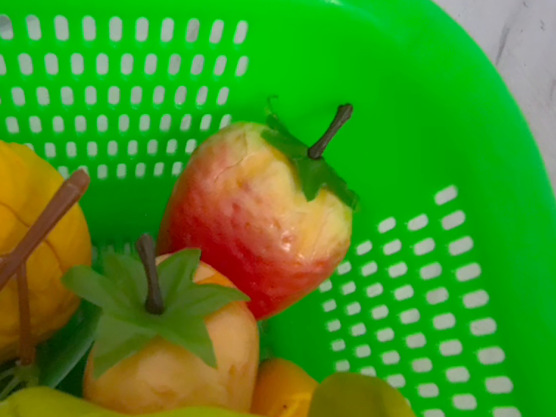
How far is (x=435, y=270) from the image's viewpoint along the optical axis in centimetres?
15.7

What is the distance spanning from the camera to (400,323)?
0.547 ft

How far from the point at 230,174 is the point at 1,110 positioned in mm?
72

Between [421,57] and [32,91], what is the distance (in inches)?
4.44

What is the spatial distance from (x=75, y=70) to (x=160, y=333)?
0.076 meters

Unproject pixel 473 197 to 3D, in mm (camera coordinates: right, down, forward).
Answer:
(52, -2, 148)

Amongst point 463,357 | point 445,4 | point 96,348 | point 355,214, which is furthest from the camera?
point 445,4

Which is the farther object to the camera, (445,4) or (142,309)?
(445,4)

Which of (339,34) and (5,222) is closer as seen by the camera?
(5,222)

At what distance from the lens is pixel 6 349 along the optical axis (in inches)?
4.95

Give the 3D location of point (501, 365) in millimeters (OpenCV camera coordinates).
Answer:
(57, 39, 139)

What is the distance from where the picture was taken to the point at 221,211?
0.150 metres

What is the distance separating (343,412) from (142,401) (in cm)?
5.3

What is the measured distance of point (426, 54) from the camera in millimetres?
153

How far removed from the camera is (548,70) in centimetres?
31.7

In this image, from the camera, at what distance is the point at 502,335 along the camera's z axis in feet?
0.458

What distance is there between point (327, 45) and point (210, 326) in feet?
0.276

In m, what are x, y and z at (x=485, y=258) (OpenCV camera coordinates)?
(0.054, 0.014, 0.145)

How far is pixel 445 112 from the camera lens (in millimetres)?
152

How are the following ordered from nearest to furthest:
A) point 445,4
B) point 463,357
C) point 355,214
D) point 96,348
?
point 96,348 < point 463,357 < point 355,214 < point 445,4

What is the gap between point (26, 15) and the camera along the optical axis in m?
0.124

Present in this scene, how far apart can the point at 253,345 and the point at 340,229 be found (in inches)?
1.70

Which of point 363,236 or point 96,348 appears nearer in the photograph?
point 96,348
